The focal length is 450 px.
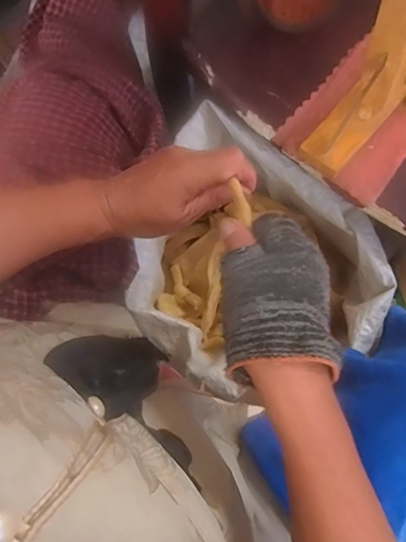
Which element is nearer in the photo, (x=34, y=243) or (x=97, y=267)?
(x=34, y=243)

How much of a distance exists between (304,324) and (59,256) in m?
0.281

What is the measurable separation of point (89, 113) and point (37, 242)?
0.192 m

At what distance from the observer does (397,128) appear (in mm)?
458

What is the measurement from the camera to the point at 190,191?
35.2 cm

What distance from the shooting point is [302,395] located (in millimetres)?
256

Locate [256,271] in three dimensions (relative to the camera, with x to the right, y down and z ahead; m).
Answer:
(0.032, 0.000, 0.270)

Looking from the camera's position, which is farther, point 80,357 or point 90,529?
point 80,357

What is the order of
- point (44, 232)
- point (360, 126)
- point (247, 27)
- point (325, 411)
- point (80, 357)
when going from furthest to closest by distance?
point (247, 27)
point (360, 126)
point (44, 232)
point (80, 357)
point (325, 411)

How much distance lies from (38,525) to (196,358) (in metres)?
0.369

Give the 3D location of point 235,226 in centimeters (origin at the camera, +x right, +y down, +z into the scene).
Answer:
(2.2, -3.0, 30.5)

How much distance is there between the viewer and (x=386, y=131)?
1.508 feet

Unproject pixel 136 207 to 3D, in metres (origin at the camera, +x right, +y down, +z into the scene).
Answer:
(-0.051, -0.050, 0.356)

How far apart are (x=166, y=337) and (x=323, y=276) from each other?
0.288 meters

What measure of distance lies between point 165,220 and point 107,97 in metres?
0.220

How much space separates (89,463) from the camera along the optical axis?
17.6 centimetres

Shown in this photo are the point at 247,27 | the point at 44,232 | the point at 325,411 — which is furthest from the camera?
the point at 247,27

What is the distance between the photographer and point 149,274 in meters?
0.518

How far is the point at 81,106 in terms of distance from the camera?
47.8 cm

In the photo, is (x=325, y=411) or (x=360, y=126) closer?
(x=325, y=411)

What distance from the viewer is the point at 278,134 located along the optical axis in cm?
47.9

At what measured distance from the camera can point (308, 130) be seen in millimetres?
461

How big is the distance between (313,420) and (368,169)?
0.294 metres
